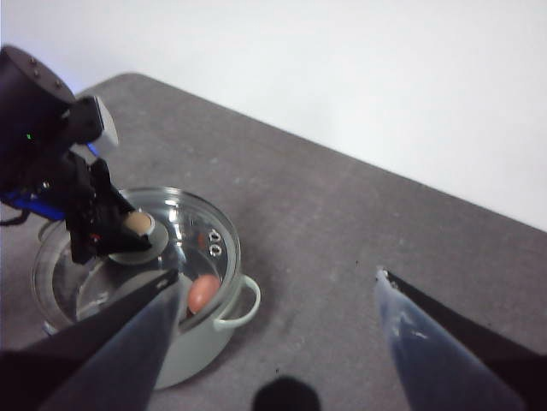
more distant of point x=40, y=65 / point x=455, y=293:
point x=455, y=293
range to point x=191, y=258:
0.580m
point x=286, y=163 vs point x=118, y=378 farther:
point x=286, y=163
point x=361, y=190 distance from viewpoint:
0.820m
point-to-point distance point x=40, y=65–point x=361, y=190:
0.633m
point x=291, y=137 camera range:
0.941m
